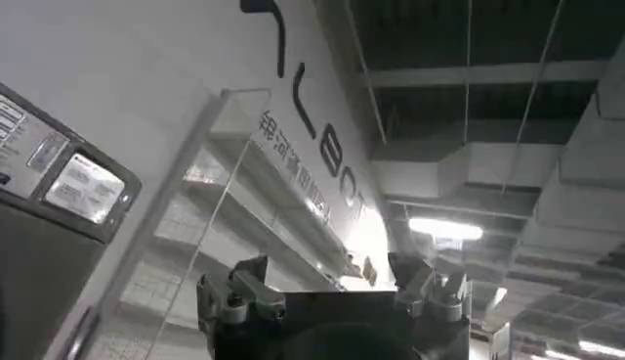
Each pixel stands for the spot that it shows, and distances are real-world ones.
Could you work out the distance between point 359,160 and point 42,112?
Approx. 4.46 metres
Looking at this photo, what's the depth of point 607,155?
Approx. 3.64 metres
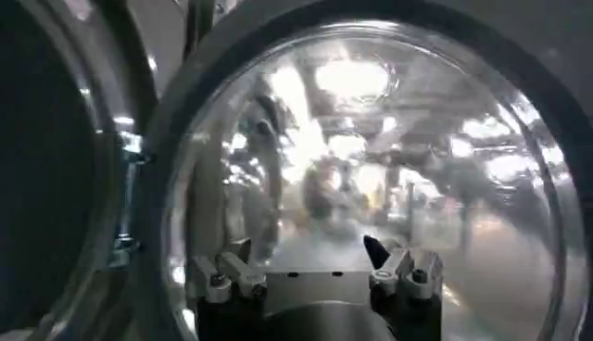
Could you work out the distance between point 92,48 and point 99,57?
Approx. 0.01 metres
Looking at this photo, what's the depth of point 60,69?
Approx. 0.31 metres
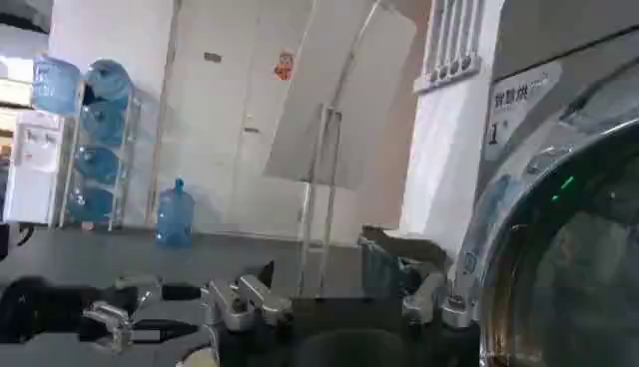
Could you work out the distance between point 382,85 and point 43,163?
Approx. 2.60 metres
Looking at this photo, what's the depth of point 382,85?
Approx. 1.61 metres
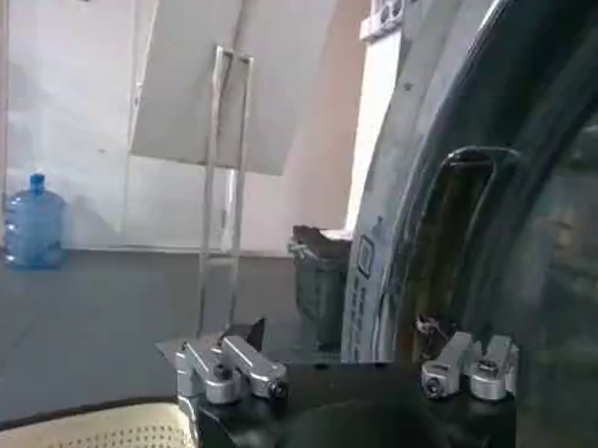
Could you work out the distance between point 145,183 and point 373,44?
Approx. 1.74 metres
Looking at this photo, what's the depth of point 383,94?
Approx. 1.82 metres
